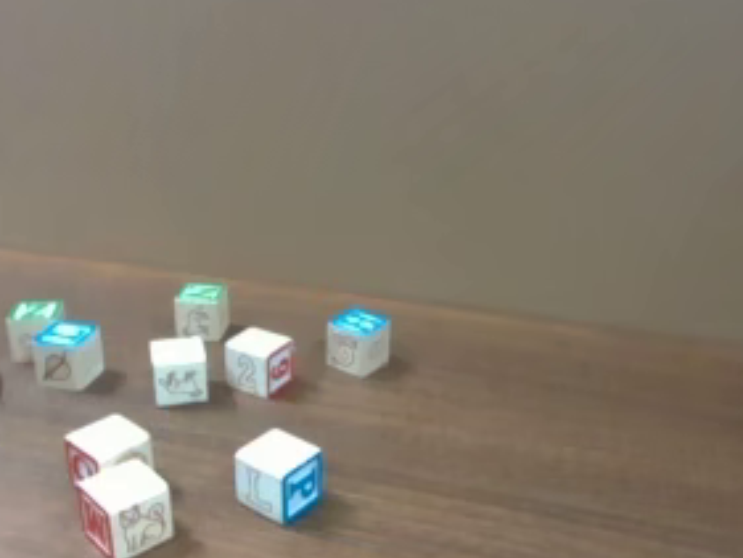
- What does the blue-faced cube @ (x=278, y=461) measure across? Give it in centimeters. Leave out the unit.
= 4
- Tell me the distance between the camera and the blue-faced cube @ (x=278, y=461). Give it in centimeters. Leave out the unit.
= 40
